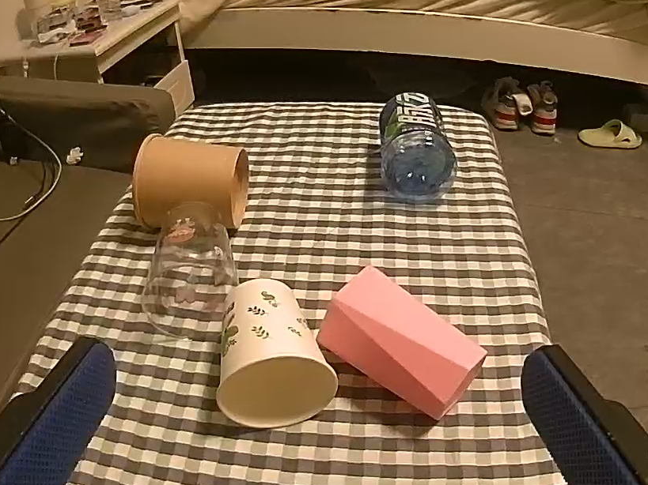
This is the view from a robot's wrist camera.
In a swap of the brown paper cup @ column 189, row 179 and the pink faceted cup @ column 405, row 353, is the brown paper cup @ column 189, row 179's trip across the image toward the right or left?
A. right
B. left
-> A.
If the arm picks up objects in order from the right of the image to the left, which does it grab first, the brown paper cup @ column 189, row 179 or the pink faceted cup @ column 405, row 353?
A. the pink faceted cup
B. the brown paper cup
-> A.
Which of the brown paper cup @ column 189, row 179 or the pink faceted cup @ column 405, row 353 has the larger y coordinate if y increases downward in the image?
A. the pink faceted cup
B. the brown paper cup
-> A.
